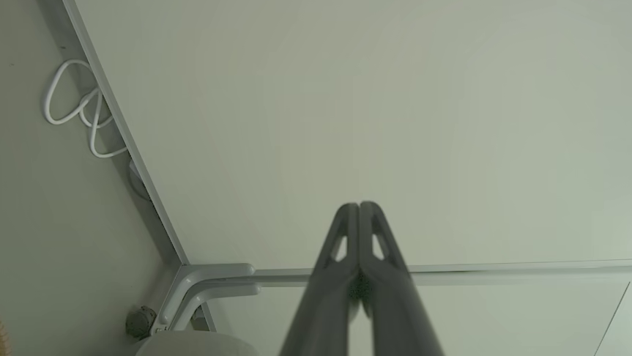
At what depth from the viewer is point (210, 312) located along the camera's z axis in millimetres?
1094

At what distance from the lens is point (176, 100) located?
0.72 metres

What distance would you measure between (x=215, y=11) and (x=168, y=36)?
0.323 ft

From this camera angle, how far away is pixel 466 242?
32.88 inches

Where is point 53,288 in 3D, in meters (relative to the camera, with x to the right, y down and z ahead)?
(-0.451, 0.193, 0.670)

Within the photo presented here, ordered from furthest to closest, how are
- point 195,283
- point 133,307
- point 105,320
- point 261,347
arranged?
point 261,347 → point 195,283 → point 133,307 → point 105,320

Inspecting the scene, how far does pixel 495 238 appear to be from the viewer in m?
0.82

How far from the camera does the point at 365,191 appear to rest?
0.78 m

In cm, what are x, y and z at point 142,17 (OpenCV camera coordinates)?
(-28.5, -26.7, 64.0)

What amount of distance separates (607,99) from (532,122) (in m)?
0.14

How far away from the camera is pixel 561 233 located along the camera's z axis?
78.4 cm

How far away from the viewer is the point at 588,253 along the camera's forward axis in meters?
0.81

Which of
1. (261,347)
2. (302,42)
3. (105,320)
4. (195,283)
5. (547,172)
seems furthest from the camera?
(261,347)

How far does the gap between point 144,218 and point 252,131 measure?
399 millimetres

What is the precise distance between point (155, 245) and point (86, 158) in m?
0.30

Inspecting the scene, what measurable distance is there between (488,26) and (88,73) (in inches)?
30.33

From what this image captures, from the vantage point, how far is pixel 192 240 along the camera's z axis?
36.42 inches

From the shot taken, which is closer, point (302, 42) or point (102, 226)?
point (302, 42)

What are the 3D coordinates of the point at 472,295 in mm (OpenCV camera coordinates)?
(430, 325, 928)

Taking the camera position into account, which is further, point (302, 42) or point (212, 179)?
point (212, 179)

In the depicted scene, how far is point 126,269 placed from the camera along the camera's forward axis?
0.86 meters

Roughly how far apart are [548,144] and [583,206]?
203mm

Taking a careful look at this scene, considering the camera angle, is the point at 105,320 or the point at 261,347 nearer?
the point at 105,320
